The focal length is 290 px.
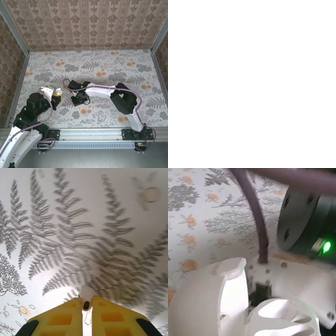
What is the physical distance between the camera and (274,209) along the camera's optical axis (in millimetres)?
455

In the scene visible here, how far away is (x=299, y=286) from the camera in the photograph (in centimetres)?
22.1

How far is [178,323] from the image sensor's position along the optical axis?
0.206 ft

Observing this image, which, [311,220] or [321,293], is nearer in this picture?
[311,220]

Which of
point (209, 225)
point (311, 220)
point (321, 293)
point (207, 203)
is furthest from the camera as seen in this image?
point (207, 203)

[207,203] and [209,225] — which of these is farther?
[207,203]

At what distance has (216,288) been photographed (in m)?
0.065

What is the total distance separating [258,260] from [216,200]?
9.20 inches

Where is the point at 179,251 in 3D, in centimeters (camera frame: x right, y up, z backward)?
(-9.4, 0.1, -38.8)

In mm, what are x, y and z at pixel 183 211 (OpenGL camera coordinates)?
(-100, 59, -436)

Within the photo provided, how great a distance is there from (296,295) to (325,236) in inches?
3.52

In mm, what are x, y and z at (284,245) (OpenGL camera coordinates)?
(18, 3, -154)

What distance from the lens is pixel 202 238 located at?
0.406m

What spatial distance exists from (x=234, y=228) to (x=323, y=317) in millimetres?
243

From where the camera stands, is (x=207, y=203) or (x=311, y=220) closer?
(x=311, y=220)

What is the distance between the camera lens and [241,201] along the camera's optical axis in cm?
46.1

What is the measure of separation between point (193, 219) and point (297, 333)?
37.1 cm

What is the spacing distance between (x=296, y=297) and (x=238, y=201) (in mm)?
276

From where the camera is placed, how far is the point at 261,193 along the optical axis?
0.478 m

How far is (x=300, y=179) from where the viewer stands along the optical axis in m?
0.108

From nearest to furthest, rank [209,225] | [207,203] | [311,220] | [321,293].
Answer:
[311,220]
[321,293]
[209,225]
[207,203]

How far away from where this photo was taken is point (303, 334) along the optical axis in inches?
2.94

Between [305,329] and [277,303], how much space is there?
0.048 feet
